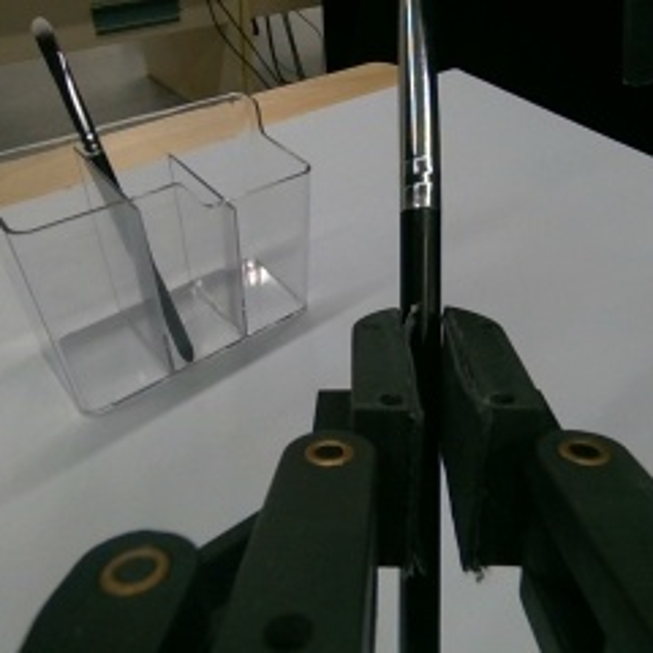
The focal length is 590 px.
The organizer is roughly 13.1 centimeters across.
